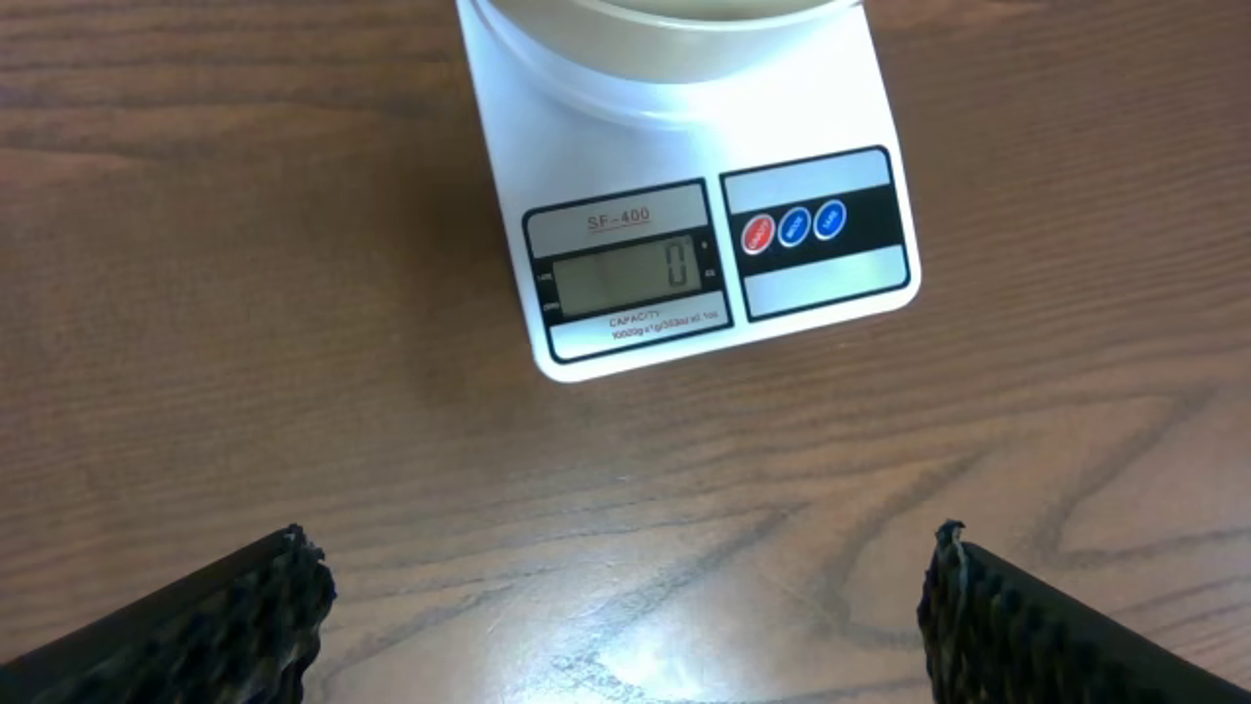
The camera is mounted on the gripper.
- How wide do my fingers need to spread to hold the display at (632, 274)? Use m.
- ~0.019 m.
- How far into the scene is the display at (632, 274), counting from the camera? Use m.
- ~0.226 m.
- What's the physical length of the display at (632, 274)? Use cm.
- ~5.0 cm.
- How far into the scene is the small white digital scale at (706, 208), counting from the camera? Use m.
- ~0.230 m.
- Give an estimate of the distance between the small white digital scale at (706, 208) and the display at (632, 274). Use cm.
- ~3.7 cm.
